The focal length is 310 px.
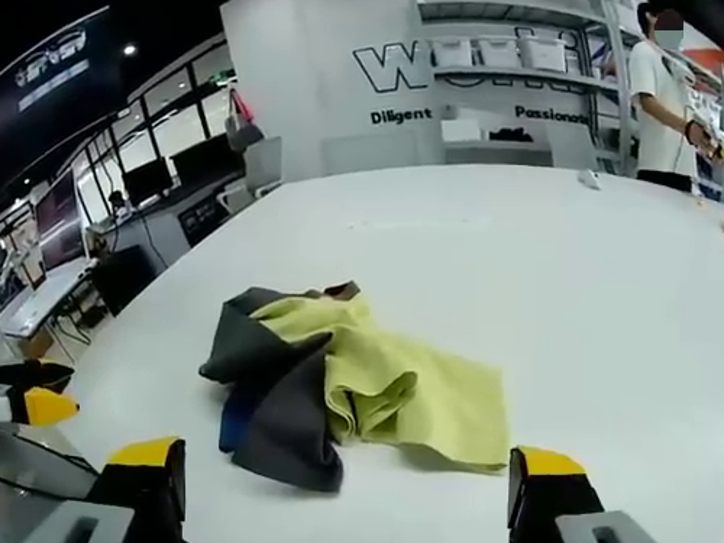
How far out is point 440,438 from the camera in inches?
7.58

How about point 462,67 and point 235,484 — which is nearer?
point 235,484

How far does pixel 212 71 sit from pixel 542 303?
4192mm

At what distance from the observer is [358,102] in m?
2.470

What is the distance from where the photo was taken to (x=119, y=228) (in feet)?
6.736

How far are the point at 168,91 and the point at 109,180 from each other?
1.959m

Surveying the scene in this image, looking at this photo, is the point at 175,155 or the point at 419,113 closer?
the point at 419,113

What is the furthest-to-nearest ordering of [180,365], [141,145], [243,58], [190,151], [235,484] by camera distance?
[141,145] > [190,151] > [243,58] > [180,365] > [235,484]

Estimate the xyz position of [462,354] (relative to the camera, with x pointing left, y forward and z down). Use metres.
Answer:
(-0.104, 0.294, 0.082)

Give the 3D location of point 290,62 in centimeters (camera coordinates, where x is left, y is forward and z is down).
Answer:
(58.6, 221.3, -188.9)

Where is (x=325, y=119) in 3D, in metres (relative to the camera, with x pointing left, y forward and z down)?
(0.317, 2.589, -1.429)

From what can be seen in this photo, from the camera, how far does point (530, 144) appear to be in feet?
5.819

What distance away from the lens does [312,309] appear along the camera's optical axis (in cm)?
27.9

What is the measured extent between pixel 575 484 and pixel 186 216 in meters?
2.476

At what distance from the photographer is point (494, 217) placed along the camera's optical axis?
1.906 feet

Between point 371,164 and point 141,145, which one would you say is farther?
point 141,145

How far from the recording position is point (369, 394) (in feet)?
0.730

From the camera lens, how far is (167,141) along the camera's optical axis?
3.447 m

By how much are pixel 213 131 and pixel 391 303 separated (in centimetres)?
395.6

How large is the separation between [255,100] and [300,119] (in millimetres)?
466

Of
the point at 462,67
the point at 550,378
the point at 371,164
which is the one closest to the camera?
the point at 550,378

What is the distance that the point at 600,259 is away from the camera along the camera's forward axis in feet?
1.299

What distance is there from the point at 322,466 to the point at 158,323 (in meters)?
0.429
